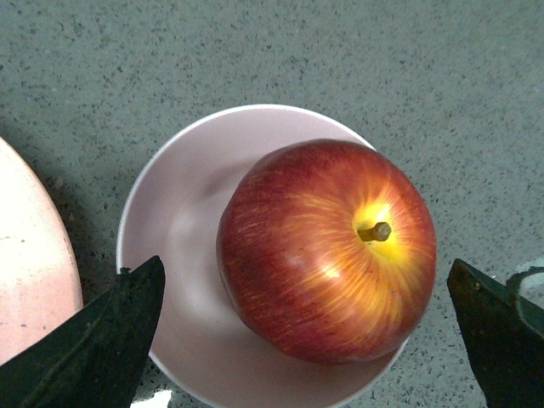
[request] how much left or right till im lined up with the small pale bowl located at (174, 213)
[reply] 0.053m left
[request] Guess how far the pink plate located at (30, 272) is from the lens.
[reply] 0.130m
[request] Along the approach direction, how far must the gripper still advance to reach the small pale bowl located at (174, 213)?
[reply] 0.049m
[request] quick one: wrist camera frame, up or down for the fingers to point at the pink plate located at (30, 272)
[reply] down
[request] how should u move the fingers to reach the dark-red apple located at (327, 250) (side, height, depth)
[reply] 0.006m right; 0.009m up; 0.002m back
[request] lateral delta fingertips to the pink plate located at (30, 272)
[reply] 0.104m left
